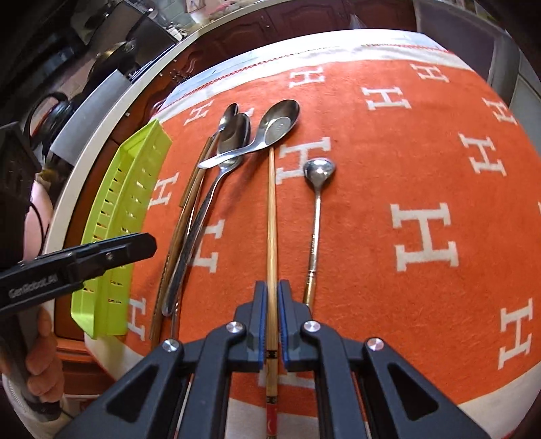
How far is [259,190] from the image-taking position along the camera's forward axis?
0.553ft

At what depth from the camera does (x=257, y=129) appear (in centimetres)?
18.7

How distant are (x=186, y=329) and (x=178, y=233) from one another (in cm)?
8.6

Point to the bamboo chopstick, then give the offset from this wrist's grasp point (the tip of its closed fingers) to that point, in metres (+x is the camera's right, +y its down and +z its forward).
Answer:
(271, 216), offset (-0.001, -0.049, 0.019)

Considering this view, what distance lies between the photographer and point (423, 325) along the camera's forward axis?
8.9 cm

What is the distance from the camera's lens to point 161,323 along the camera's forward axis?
158mm

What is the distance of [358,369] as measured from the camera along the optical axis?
63 millimetres

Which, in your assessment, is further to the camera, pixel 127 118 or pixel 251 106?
pixel 127 118

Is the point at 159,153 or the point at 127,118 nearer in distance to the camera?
the point at 159,153

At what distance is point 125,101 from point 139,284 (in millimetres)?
514

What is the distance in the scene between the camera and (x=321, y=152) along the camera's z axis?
159mm

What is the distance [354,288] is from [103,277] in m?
0.229

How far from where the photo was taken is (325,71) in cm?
20.4

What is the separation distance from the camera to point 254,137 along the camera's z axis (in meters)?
0.197

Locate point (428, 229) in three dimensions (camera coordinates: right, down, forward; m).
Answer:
(0.103, -0.002, 0.107)

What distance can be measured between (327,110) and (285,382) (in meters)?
0.231

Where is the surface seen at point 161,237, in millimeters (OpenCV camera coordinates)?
(-117, 4, 198)

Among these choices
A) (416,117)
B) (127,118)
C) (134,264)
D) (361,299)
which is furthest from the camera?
(127,118)
